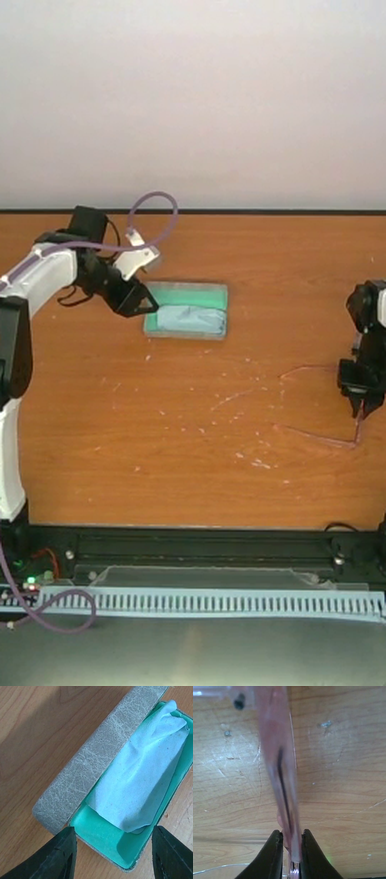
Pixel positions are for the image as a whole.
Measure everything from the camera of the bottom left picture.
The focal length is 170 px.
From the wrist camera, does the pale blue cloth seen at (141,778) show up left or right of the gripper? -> Right
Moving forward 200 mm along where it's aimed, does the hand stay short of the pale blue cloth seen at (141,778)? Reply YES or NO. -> NO
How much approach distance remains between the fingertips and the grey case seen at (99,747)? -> 0.028 m
